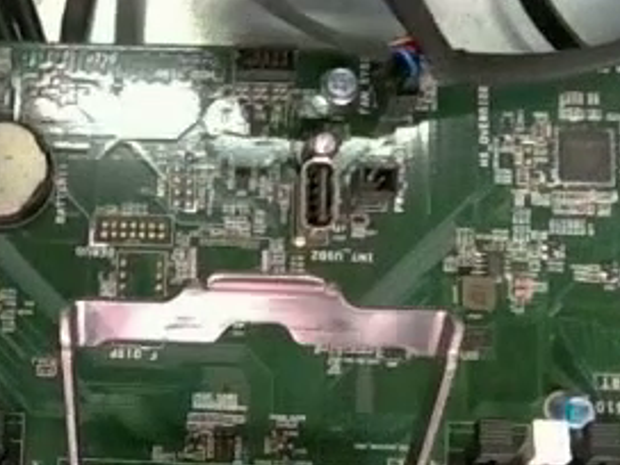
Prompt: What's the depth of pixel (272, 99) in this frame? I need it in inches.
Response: Close to 8 in.

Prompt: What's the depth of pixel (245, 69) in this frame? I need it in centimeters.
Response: Close to 19 cm.

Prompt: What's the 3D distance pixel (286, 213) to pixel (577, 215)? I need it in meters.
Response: About 0.06 m, straight-line.

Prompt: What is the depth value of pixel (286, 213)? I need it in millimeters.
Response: Roughly 194 mm.

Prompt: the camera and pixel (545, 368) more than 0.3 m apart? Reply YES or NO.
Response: NO.

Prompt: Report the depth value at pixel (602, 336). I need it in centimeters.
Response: Pixel (602, 336) sits about 20 cm away.

